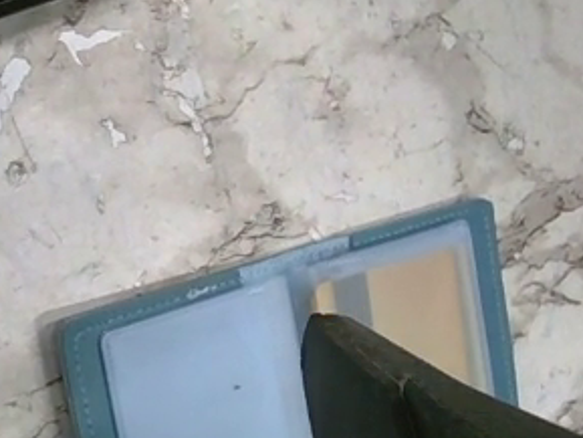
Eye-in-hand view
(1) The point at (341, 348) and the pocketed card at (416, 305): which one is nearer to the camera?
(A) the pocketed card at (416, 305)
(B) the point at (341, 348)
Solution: B
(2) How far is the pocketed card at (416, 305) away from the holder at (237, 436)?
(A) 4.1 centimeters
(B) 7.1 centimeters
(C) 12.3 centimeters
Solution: B
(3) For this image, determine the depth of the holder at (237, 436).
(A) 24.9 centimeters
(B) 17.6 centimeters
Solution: A
